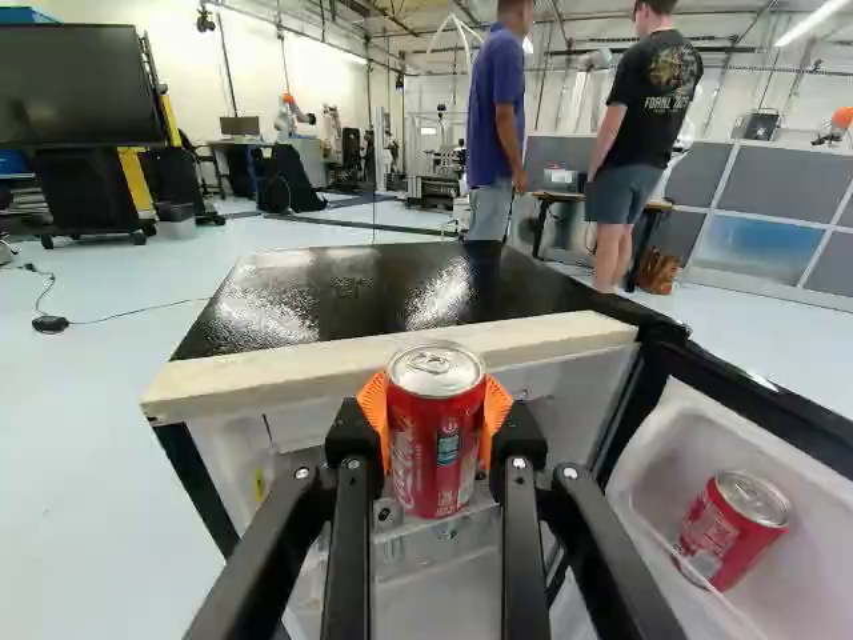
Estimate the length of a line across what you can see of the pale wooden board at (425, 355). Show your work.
True span ≈ 42.5 cm
Edge pixels: (144, 396), (631, 326)
Apparent span = √((631 − 144)² + (396 − 326)²) = 492 px
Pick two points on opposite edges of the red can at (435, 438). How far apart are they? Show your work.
True span ≈ 10.4 cm
Edge pixels: (435, 343), (435, 518)
Apparent span = 518 − 343 = 175 px
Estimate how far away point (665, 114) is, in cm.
167.1
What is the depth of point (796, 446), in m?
0.239
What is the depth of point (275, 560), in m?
0.095
